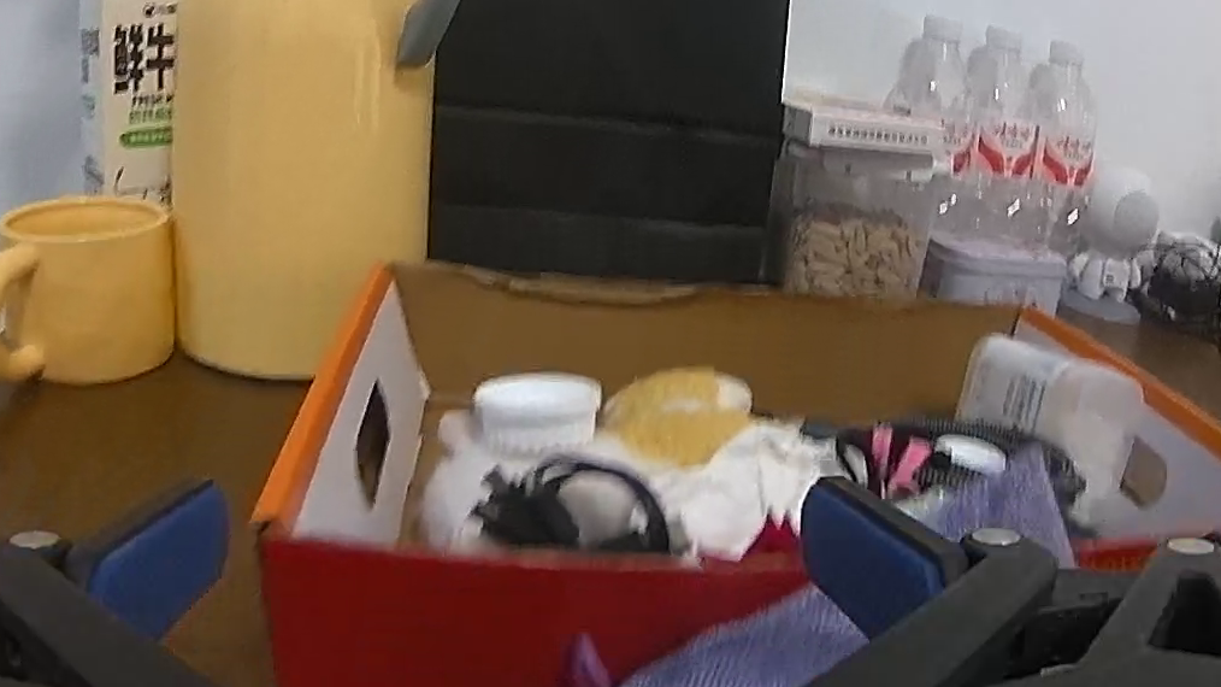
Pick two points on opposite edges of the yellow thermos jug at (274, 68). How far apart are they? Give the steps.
True size ≈ 12.8 cm
Edge pixels: (176, 63), (431, 77)
Size in the image = √((431 - 176)² + (77 - 63)²) = 255 px
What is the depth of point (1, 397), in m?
0.391
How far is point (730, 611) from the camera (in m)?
0.189
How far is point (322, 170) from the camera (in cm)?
42.1
